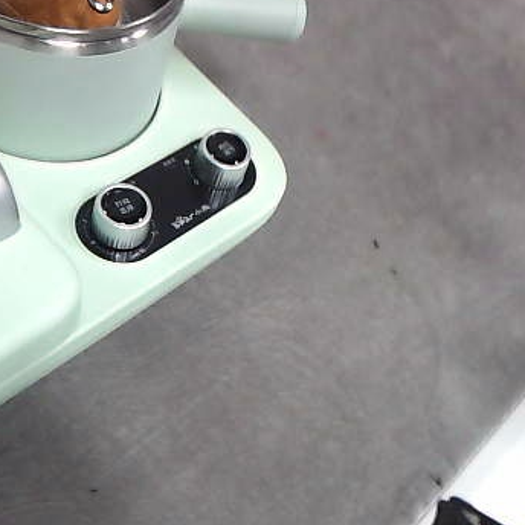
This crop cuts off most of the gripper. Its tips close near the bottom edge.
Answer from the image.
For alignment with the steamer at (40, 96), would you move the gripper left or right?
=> Left.
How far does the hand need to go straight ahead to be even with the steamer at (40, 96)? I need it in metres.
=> 0.288 meters.
